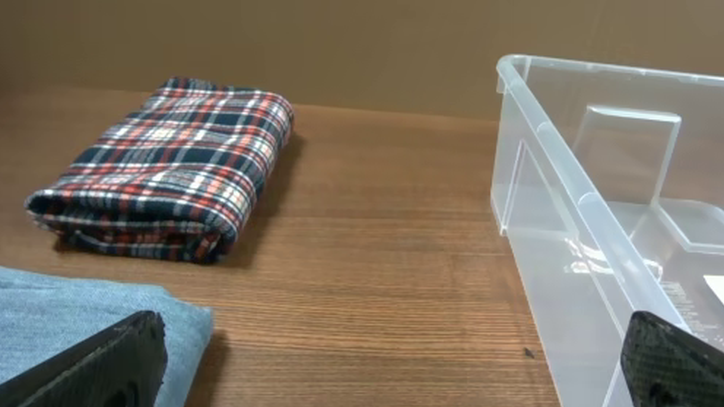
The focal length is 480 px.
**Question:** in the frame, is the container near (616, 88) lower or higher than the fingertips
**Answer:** higher

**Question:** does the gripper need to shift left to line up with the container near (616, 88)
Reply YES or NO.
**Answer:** NO

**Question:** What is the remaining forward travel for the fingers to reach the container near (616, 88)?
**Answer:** 342 millimeters

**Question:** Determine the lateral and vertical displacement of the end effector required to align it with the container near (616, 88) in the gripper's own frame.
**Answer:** right: 196 millimeters and down: 51 millimeters

